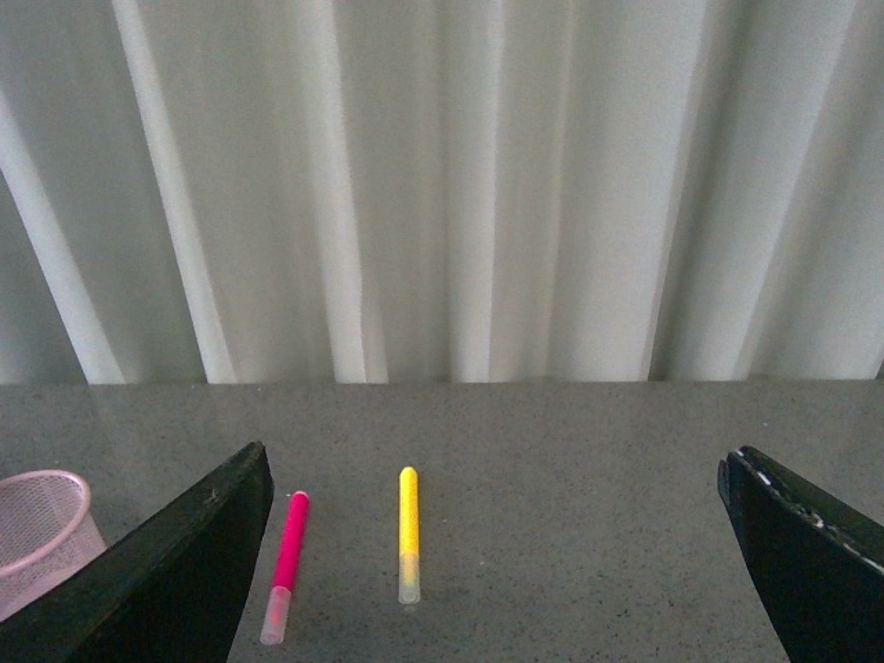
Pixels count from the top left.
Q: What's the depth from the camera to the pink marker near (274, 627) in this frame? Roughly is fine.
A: 37 centimetres
